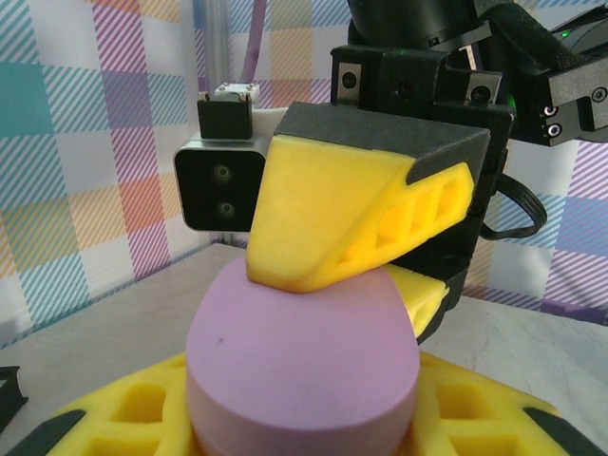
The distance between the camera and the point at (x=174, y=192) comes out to 73.5 cm.
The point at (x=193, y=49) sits 72.8 cm from the camera.
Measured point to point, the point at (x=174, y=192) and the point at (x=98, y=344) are 34.1 cm apart.
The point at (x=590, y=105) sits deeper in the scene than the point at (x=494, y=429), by 10.9 cm.
